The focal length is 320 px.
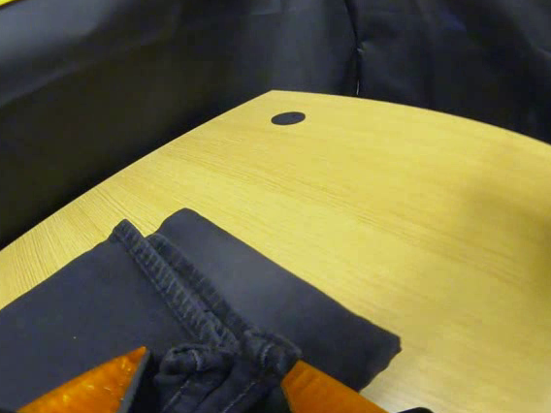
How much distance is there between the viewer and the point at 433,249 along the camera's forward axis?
9.17 inches

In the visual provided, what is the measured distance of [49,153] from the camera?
352mm

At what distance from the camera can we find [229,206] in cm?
32.0

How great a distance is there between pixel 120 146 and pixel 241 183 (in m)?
0.241

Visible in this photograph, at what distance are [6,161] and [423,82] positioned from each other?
3.241 ft

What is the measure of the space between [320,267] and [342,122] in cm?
30.7

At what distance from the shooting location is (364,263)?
23.3cm

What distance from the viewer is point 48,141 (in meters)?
0.344

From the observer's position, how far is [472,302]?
0.186 m

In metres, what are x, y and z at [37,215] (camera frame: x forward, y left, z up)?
(0.365, 0.353, -0.009)

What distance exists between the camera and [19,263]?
0.288 metres

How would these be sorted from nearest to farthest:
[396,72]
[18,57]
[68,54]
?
[18,57], [68,54], [396,72]

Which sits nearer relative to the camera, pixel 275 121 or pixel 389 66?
pixel 275 121

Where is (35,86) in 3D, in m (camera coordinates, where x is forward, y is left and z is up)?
(0.297, 0.309, 0.196)

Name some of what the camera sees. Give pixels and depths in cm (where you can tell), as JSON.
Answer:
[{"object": "bench", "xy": [451, 195], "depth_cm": 28.5}, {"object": "jeans", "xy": [189, 311]}]

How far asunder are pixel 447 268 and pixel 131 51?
512 millimetres

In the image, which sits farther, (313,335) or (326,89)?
(326,89)

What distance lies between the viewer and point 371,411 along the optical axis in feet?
0.264
